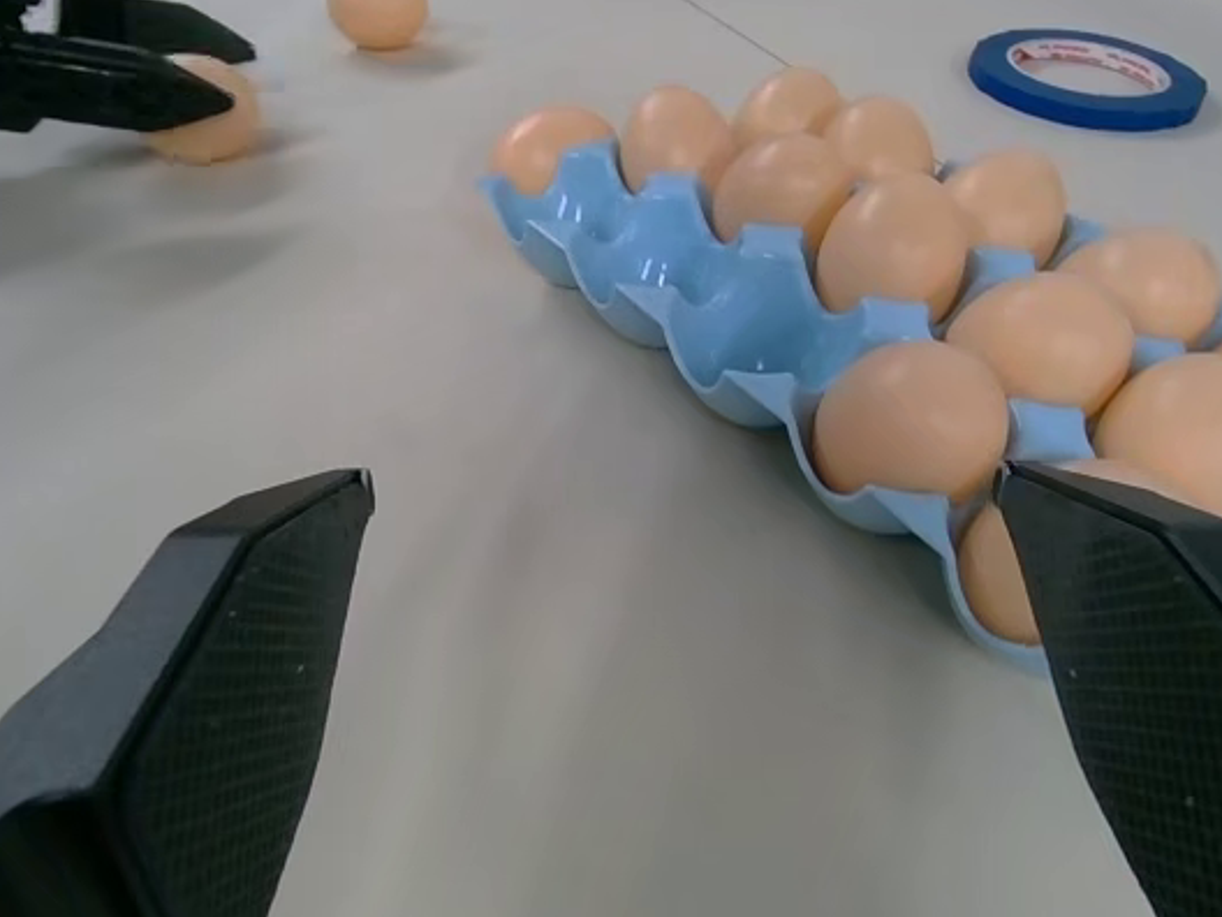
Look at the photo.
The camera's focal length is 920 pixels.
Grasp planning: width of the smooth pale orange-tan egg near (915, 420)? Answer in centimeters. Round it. 4 cm
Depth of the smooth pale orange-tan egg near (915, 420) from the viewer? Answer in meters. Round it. 0.20 m
